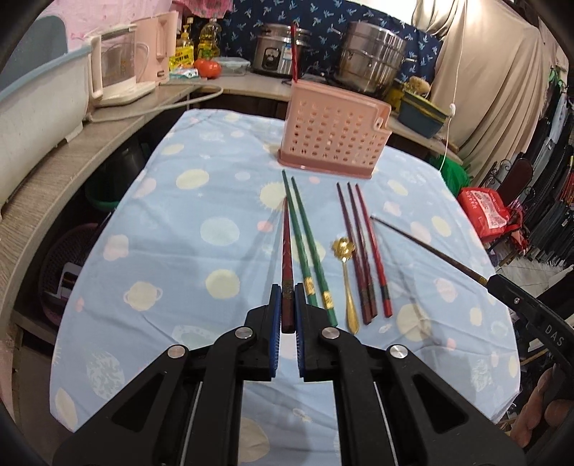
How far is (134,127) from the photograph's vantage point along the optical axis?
0.979ft

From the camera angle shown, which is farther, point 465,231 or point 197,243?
point 465,231

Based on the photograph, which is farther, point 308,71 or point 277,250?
point 308,71

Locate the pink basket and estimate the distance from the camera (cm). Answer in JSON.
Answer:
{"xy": [332, 131], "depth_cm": 32.6}

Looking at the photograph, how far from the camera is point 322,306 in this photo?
21.9 cm

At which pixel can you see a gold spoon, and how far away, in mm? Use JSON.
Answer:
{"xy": [351, 312], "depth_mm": 217}

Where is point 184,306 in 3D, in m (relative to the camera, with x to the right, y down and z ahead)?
(-0.100, 0.072, 0.190)

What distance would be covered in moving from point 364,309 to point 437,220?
280mm

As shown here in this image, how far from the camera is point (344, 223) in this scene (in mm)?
308

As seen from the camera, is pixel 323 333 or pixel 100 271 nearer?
pixel 323 333

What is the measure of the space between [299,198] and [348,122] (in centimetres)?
15.2

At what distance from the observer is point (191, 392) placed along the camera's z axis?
5.4 cm

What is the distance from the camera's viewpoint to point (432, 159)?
2.750 ft

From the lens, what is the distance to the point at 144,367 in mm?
140

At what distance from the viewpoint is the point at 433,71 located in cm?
76.5

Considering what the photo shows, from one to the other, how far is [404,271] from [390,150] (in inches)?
16.71

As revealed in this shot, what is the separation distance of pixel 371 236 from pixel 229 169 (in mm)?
242

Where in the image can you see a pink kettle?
(158, 47)

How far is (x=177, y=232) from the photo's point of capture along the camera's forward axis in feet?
0.799

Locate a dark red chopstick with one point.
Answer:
(286, 251)

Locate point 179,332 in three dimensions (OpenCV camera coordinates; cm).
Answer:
(-9.9, 9.2, 17.2)
